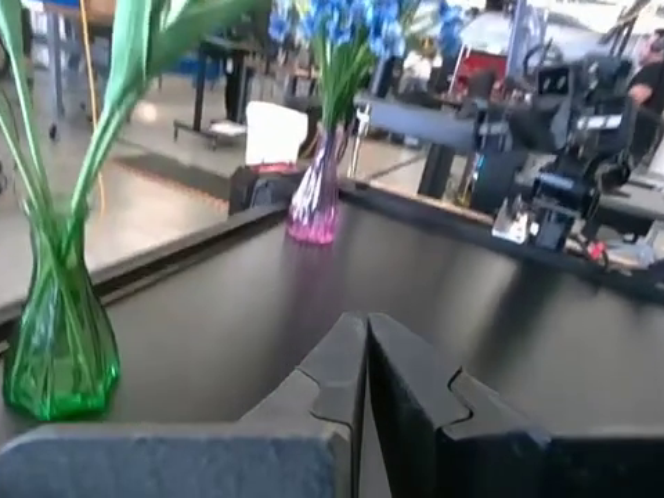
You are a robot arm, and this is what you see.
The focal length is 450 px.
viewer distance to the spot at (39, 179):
0.223m
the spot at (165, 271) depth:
0.441m
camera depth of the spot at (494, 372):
0.396m
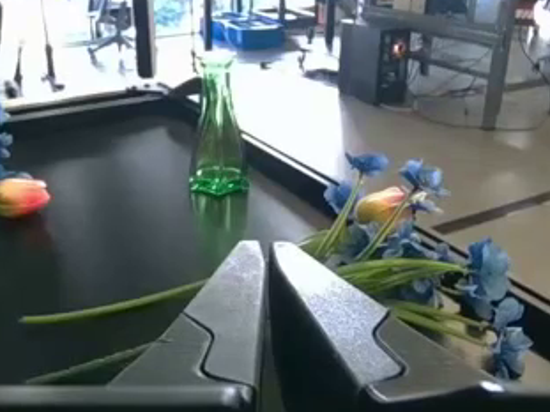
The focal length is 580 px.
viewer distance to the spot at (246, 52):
4.917m
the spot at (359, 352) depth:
0.067m
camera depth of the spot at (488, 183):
2.650m
